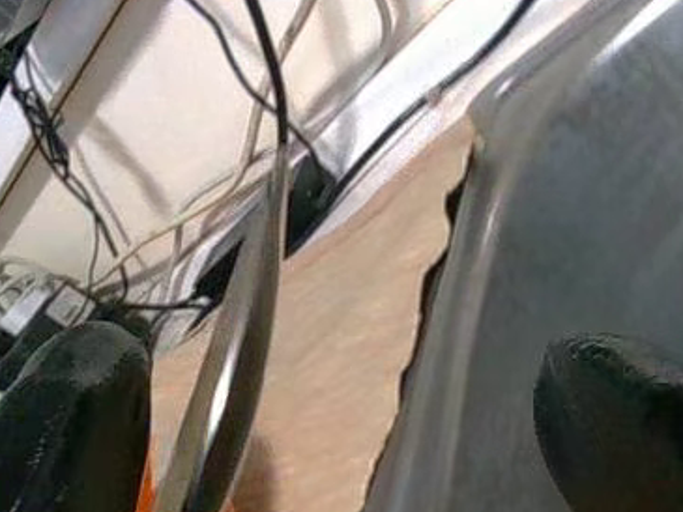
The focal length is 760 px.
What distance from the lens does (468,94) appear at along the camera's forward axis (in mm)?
458

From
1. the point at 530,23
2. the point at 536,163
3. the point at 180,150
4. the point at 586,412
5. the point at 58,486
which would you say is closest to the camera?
the point at 58,486

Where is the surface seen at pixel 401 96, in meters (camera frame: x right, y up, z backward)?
(0.040, 0.108, -0.513)

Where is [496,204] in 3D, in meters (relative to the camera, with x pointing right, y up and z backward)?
(0.068, 0.022, -0.334)

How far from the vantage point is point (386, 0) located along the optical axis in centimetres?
48.7

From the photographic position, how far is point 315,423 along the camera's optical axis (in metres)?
0.311

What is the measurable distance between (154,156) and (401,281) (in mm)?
352

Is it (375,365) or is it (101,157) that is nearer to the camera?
(375,365)

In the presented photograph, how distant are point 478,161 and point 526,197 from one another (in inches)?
1.37

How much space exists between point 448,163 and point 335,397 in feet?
0.429

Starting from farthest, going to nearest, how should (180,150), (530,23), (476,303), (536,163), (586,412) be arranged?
(180,150)
(530,23)
(536,163)
(476,303)
(586,412)

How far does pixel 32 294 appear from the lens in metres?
0.687

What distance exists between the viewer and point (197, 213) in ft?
2.063

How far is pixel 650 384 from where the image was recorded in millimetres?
81

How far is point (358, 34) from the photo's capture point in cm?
50.8

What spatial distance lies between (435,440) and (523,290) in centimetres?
9.3

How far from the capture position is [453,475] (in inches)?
9.27

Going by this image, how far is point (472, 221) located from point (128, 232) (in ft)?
1.444

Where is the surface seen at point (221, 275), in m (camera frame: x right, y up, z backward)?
(-0.094, -0.015, -0.580)

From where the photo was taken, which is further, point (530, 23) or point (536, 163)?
point (530, 23)

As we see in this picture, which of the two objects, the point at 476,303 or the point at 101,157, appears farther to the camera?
the point at 101,157

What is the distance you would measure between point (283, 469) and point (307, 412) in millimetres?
30

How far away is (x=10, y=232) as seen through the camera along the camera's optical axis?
0.740m
